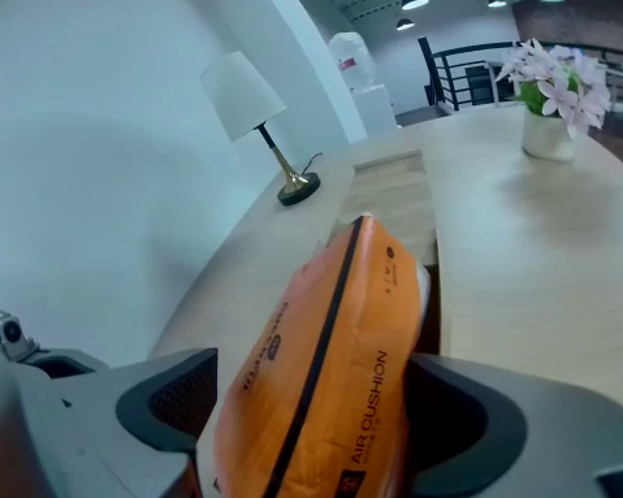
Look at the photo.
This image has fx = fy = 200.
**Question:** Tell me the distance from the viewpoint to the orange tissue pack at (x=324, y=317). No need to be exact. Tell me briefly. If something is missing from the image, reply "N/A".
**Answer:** 9 cm or so.

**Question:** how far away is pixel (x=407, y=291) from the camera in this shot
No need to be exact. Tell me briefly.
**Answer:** 10 cm from the camera.

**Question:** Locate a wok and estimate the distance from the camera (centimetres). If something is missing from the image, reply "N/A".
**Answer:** N/A

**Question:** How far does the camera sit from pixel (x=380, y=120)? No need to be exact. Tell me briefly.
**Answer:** 133 cm from the camera.

